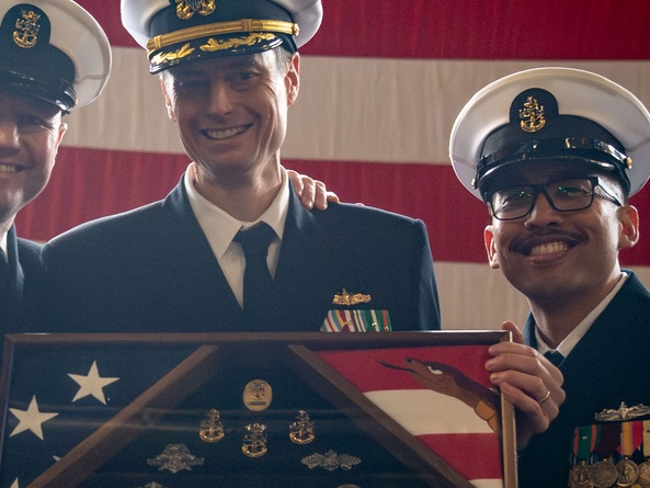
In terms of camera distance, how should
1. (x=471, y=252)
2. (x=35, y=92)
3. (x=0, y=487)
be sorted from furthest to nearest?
(x=471, y=252), (x=35, y=92), (x=0, y=487)

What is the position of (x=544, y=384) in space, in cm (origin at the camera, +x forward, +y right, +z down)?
(156, 36, 23)

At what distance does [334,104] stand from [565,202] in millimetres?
1401

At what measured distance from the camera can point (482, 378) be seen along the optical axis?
1550 millimetres

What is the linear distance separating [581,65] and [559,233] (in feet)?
4.97

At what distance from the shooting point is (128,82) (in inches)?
126

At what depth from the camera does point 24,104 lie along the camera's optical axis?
6.14 feet

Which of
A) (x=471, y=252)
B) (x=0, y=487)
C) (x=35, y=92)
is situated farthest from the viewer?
(x=471, y=252)

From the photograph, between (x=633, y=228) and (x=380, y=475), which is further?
(x=633, y=228)

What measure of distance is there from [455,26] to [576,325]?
161 centimetres

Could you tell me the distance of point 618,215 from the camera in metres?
2.02

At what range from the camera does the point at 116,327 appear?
182 cm

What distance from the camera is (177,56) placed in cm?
190

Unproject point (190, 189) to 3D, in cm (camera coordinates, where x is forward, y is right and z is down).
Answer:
(199, -29, -12)

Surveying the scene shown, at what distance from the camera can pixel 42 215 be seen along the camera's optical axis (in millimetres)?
3036

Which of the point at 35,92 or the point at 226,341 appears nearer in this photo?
the point at 226,341

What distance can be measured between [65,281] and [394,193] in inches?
57.5

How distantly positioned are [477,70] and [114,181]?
1268mm

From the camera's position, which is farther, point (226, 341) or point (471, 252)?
point (471, 252)

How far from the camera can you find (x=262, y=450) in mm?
1539

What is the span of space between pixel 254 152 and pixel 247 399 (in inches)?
22.3

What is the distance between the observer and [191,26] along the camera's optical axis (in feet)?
6.30

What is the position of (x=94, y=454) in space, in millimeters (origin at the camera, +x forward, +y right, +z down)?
(1513, -378, 346)
